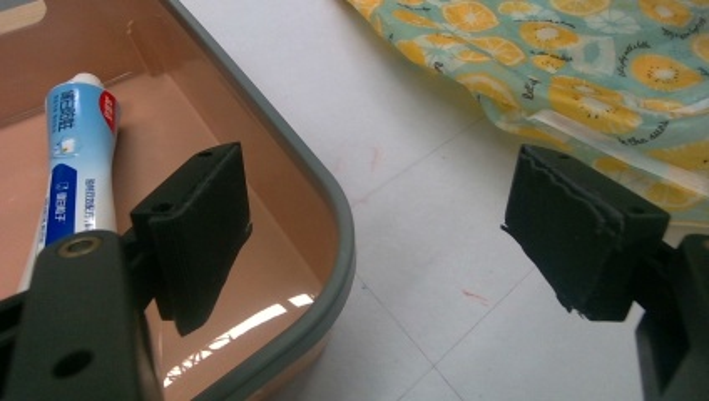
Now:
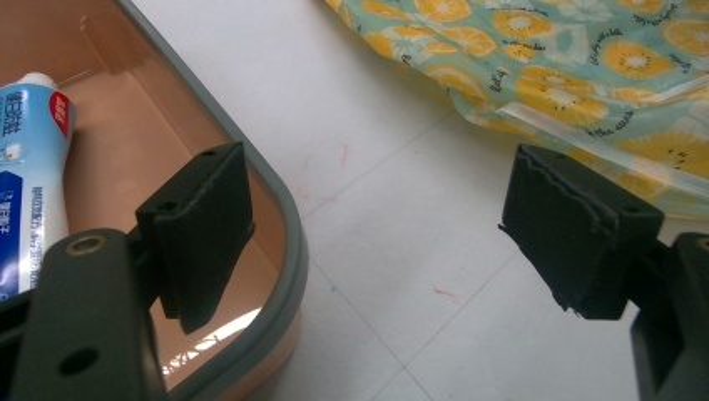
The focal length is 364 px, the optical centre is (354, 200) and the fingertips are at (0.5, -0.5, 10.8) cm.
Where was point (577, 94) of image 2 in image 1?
[610, 103]
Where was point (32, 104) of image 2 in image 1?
[84, 102]
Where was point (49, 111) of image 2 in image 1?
[99, 108]
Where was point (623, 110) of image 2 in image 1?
[657, 120]
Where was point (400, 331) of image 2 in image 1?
[430, 331]
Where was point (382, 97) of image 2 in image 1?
[411, 103]
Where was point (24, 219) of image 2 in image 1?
[78, 209]
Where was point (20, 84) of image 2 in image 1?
[72, 83]
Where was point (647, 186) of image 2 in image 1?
[681, 195]
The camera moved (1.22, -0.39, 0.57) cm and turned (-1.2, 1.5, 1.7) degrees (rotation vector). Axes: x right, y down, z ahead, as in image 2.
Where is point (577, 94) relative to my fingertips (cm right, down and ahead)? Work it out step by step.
Match in image 1: (610, 103)
Lens distortion: small
With the camera's turn undone = (610, 103) rotated by (1.2, -1.5, -1.7) degrees = (594, 89)
Disparity in x = 594 - 577 = 17 px
Pixels from centre = 594 - 354 = 240 px
Depth = (focal length * move right - pixels from centre * move ahead) / disparity = (364 * 1.22 - 240 * 0.57) / 17 = (444.08 - 136.8) / 17 = 307.28 / 17 = 18.1 cm
Right of the camera ~ 11.2 cm
Down from the camera ~ -5.4 cm
From the fingertips = (right, down, depth) - fingertips = (11.2, -5.4, 18.1) - (0.5, -0.5, 10.8) = (10.7, -4.9, 7.3) cm
Would closing now pinch that exact spot? no
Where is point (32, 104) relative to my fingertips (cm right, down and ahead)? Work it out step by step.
Match in image 1: (84, 102)
Lens distortion: small
With the camera's turn undone = (84, 102) rotated by (1.2, -1.5, -1.7) degrees = (64, 100)
Disparity in x = 64 - 32 = 32 px
Pixels from centre = 64 - 354 = -290 px
Depth = (focal length * move right - pixels from centre * move ahead) / disparity = (364 * 1.22 - (-290) * 0.57) / 32 = (444.08 - (-165.3)) / 32 = 609.38 / 32 = 19.0 cm
Right of the camera ~ -17.0 cm
Down from the camera ~ -5.1 cm
From the fingertips = (right, down, depth) - fingertips = (-17.0, -5.1, 19.0) - (0.5, -0.5, 10.8) = (-17.5, -4.6, 8.2) cm
Would closing now pinch that exact spot? no
